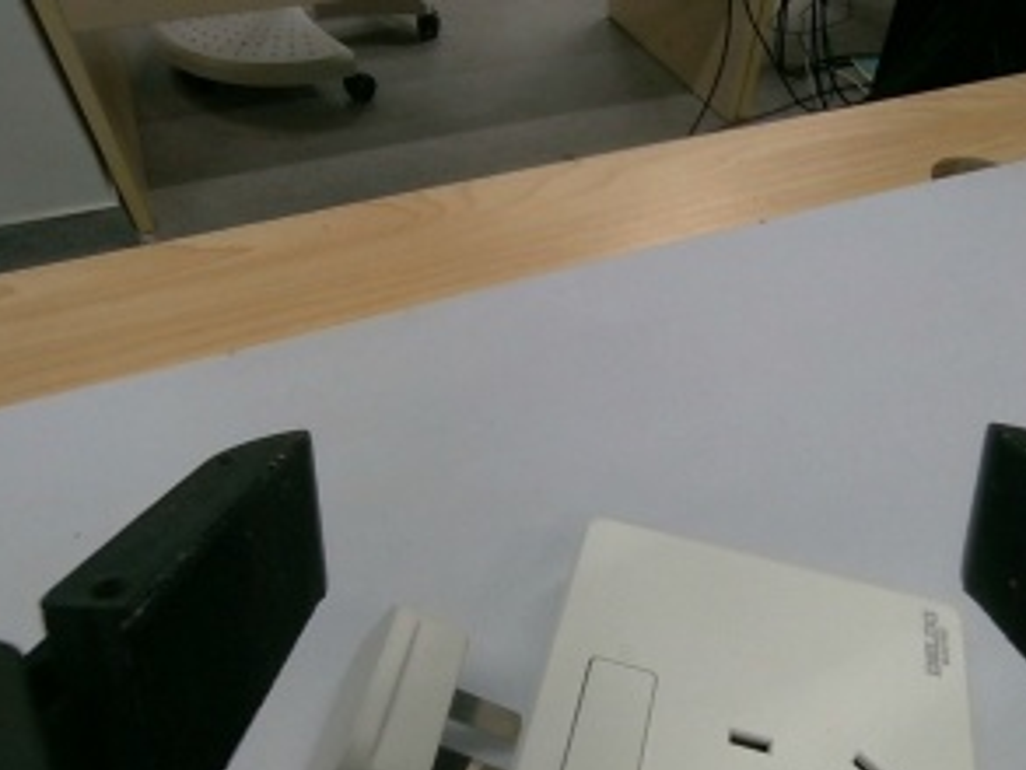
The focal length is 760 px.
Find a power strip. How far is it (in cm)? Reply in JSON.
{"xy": [754, 705], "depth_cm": 15.0}
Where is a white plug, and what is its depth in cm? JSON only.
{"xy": [386, 764], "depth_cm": 13.1}
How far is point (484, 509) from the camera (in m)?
0.206
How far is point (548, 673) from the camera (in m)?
0.152
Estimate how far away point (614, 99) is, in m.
1.658
